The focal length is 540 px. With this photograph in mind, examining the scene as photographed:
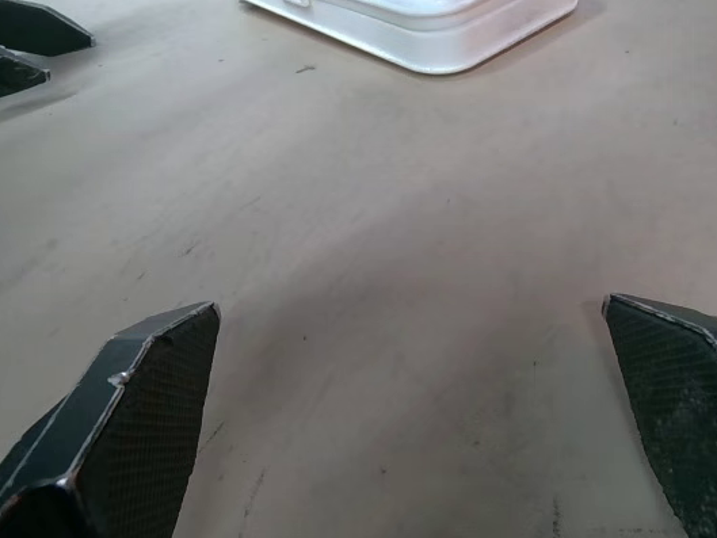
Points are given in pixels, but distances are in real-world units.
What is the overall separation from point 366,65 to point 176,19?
0.510 feet

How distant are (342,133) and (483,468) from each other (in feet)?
0.380

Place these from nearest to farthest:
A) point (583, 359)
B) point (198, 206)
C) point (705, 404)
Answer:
1. point (705, 404)
2. point (583, 359)
3. point (198, 206)

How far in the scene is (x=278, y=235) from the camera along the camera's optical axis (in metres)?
0.142

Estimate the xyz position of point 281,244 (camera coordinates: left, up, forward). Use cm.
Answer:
(2.0, 0.6, 13.9)

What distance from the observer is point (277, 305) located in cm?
12.4

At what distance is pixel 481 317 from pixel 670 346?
40 millimetres

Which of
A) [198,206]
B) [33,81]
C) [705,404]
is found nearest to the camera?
[705,404]

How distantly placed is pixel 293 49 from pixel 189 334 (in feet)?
0.608

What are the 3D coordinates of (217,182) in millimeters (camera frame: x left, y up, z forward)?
(44, 27, 166)

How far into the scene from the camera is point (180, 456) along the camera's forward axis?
7.9cm

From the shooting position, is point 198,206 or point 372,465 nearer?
point 372,465

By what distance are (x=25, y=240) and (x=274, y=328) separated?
96 millimetres

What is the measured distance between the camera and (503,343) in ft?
0.349

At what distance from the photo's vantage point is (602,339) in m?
0.104

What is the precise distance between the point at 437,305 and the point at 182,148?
11.6 centimetres

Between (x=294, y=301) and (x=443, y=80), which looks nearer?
(x=294, y=301)

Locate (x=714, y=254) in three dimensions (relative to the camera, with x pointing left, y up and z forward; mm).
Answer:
(-75, 3, 111)

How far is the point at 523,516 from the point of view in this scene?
86mm

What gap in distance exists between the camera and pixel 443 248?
128 millimetres

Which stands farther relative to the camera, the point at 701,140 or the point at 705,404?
the point at 701,140

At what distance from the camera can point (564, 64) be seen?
0.179 m

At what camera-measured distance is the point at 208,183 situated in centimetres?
16.7
